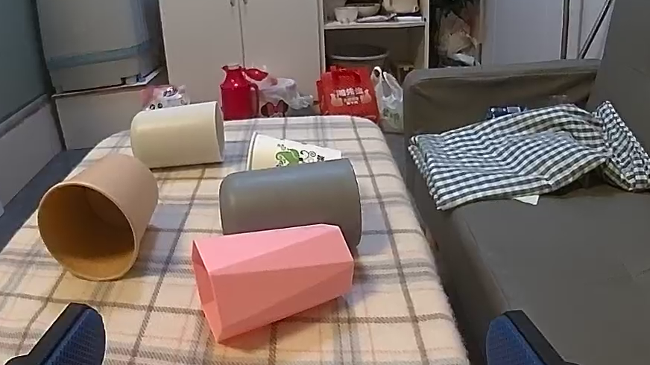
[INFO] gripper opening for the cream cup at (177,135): 3 inches
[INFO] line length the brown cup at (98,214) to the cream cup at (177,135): 5 inches
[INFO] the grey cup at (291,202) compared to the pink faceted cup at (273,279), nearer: the pink faceted cup
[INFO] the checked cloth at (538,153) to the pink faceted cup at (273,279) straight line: 31 inches
